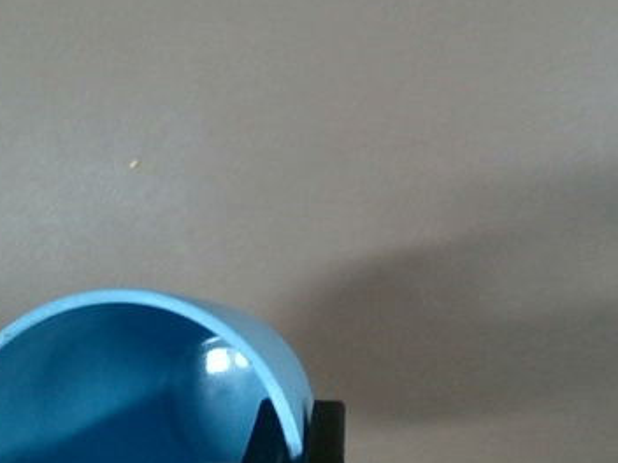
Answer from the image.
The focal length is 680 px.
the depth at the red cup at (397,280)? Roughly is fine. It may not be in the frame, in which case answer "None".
None
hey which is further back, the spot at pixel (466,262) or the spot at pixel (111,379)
the spot at pixel (466,262)
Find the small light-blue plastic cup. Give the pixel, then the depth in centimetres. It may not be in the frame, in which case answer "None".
(95,416), 20cm
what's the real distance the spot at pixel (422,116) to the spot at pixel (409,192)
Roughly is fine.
approx. 3cm
